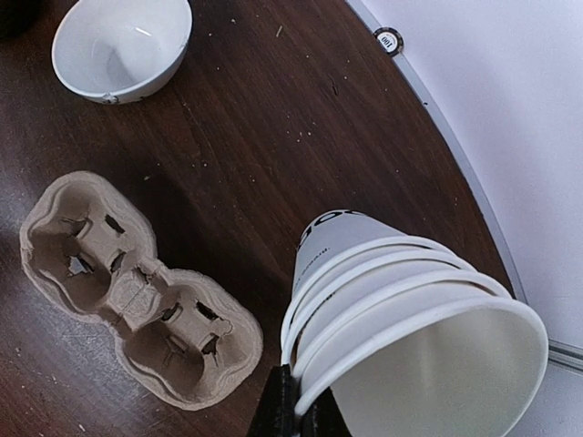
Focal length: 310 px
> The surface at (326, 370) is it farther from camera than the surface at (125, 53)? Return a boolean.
False
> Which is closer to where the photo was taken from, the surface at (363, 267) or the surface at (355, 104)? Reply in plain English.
Weighing the surface at (363, 267) against the surface at (355, 104) for camera distance, the nearer is the surface at (363, 267).
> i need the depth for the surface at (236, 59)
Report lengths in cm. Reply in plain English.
Seen from the camera, the surface at (236, 59) lies at a depth of 26.8 centimeters.
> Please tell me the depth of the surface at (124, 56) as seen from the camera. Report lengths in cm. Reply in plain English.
Measured from the camera, the surface at (124, 56) is 22.9 centimeters away.
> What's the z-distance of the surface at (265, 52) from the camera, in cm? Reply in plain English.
From the lens, the surface at (265, 52) is about 27.6 centimeters away.
